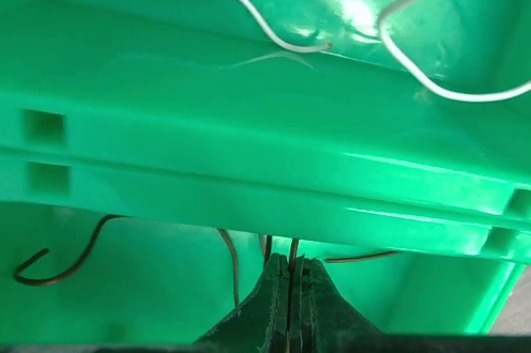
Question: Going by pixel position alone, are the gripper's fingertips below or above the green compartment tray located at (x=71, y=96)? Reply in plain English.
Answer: The gripper's fingertips appear below the green compartment tray located at (x=71, y=96) in the photo.

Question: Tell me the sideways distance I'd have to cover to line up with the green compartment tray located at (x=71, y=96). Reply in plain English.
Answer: 1.3 inches to the left, approximately.

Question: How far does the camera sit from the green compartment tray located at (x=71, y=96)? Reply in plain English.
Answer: Roughly 2.9 inches from the viewpoint.

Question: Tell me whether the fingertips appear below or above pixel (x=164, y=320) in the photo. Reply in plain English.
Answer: In the photo, the fingertips are above pixel (x=164, y=320).

